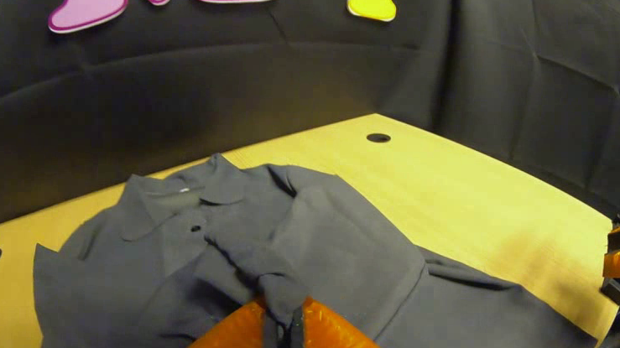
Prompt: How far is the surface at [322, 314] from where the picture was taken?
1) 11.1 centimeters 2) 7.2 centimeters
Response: 1) 11.1 centimeters

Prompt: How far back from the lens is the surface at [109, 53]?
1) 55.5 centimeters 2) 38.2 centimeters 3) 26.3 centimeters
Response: 3) 26.3 centimeters

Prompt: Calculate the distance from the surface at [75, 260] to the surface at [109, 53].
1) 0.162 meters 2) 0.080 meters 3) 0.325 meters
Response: 3) 0.325 meters

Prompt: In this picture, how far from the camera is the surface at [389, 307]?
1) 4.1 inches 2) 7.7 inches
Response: 2) 7.7 inches

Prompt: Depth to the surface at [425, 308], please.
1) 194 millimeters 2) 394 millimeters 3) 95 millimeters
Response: 1) 194 millimeters

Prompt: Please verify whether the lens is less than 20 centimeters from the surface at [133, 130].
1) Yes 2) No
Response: 2) No

